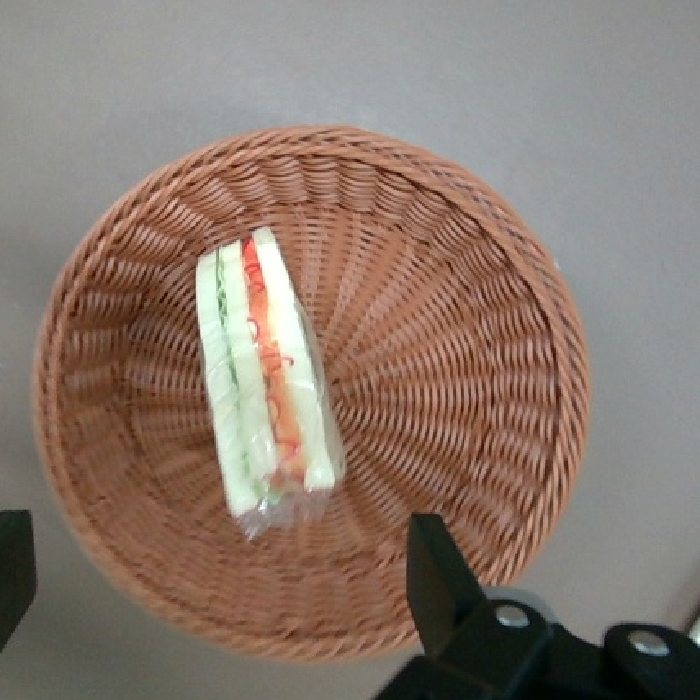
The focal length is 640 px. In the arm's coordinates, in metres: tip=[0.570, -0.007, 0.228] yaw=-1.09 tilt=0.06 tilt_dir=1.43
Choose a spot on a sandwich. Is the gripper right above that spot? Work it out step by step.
Sandwich: pixel (264, 386)
Where the gripper would land: (257, 402)
Offset right in the picture ~ 0.003 m
Offset up in the picture ~ 0.005 m
Picture right, in the arm's axes = (cos(yaw), sin(yaw)) = (cos(-1.09), sin(-1.09)) = (0.462, -0.887)
Picture up, in the arm's axes = (-sin(yaw), cos(yaw)) = (0.887, 0.462)
Move = offset right * picture right + offset up * picture up = 0.003 * (0.462, -0.887) + 0.005 * (0.887, 0.462) = (0.006, 0.000) m
New position = tip + move = (0.570, -0.007) + (0.006, 0.000) = (0.576, -0.007) m
Distance to move = sqrt(0.006**2 + 0.000**2) = 0.006 m
Lined up (within 0.02 m)? 0.006 < 0.02, so yes
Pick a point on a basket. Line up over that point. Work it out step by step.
Basket: pixel (450, 411)
Where the gripper would land: (257, 402)
Offset right in the picture ~ 0.105 m
Offset up in the picture ~ -0.030 m
Picture right, in the arm's axes = (cos(yaw), sin(yaw)) = (cos(-1.09), sin(-1.09)) = (0.462, -0.887)
Picture up, in the arm's axes = (-sin(yaw), cos(yaw)) = (0.887, 0.462)
Move = offset right * picture right + offset up * picture up = 0.105 * (0.462, -0.887) + (-0.030) * (0.887, 0.462) = (0.022, -0.107) m
New position = tip + move = (0.570, -0.007) + (0.022, -0.107) = (0.592, -0.114) m
Distance to move = sqrt(0.022**2 + (-0.107)**2) = 0.109 m
Lined up already (within 0.02 m)? 0.109 >= 0.02, so no
